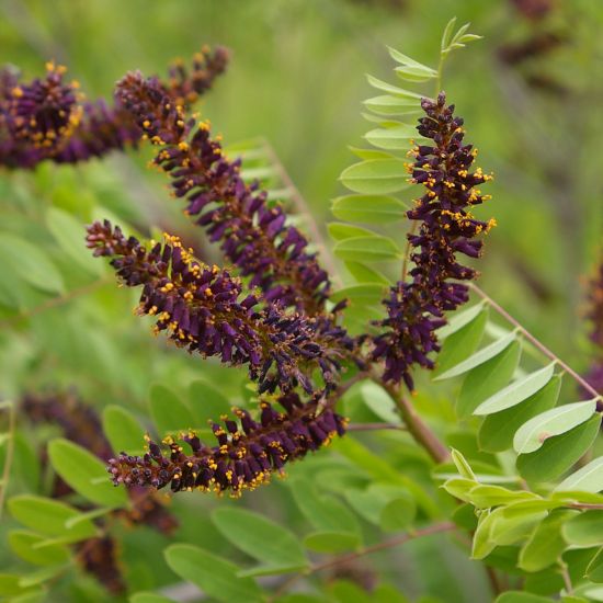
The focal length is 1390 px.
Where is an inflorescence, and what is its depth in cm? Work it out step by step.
Pixel: (434, 243)
Edges: (408, 386), (452, 105)
Span in the image = √((452 − 408)² + (386 − 105)²) = 284 px
Physical span ≈ 7.7 cm
Depth = focal length × physical span / span in the image = 1390 × 7.7 / 284 = 37.7 cm
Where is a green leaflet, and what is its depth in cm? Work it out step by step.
Pixel: (261, 538)
Edges: (214, 511), (306, 566)
Span in the image = √((306 − 214)² + (566 − 511)²) = 107 px
Physical span ≈ 3.5 cm
Depth = focal length × physical span / span in the image = 1390 × 3.5 / 107 = 45.5 cm
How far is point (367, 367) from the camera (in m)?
0.406
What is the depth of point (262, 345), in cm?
37.0
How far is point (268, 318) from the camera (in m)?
0.369
